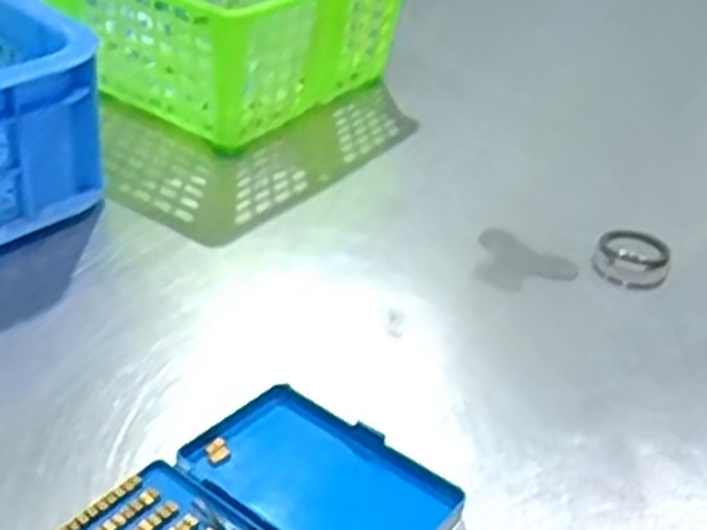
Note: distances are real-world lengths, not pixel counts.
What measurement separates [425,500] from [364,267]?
8.55 inches

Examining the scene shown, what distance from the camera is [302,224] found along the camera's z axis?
59.1 centimetres

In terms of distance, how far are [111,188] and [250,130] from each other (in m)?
0.110

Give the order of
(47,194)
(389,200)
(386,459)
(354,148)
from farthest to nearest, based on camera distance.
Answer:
1. (354,148)
2. (389,200)
3. (47,194)
4. (386,459)

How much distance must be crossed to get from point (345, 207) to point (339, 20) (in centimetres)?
14.7

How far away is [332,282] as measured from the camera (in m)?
0.601

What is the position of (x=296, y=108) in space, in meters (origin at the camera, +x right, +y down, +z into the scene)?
(-0.041, -0.112, 0.695)

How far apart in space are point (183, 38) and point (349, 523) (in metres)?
0.353

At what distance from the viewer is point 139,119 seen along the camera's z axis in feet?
2.235

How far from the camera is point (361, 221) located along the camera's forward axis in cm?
60.8

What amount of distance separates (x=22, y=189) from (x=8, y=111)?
4.8 centimetres

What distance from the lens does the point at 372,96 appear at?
75.6cm

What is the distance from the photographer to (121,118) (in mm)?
684

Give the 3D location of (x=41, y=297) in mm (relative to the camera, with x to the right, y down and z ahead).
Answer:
(-166, 17, 517)

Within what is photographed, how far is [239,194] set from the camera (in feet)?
2.020

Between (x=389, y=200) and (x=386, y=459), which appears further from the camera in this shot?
(x=389, y=200)

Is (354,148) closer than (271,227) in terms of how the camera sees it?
No

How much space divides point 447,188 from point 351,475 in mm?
261

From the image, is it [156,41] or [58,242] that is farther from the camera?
[156,41]

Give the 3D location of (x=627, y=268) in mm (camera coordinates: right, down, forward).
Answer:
(159, 2, 571)

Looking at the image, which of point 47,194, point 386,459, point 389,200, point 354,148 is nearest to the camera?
point 386,459

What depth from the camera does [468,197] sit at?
645mm

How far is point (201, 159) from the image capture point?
2.106 ft
